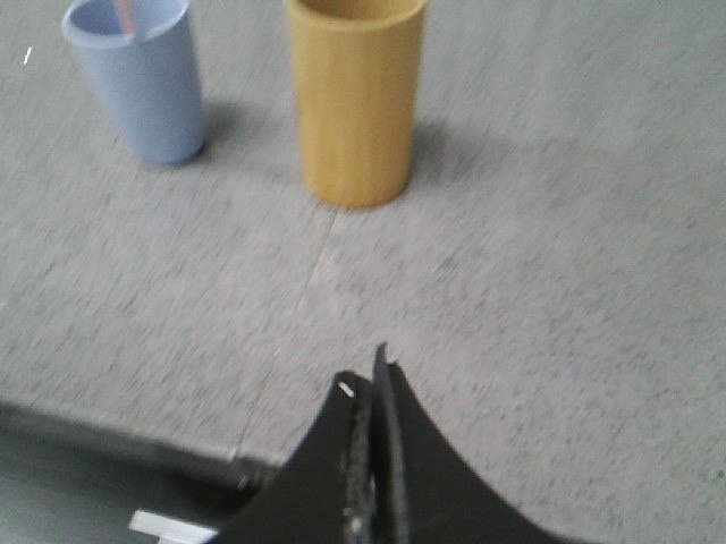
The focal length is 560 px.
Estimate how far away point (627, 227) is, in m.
0.380
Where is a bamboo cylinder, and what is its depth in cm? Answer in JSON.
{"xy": [356, 48], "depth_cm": 30.4}
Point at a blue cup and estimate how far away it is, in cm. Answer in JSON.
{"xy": [144, 78], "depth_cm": 36.0}
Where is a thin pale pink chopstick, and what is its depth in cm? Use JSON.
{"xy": [129, 28], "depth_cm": 34.1}
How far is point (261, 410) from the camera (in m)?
0.296
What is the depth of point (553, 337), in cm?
32.2
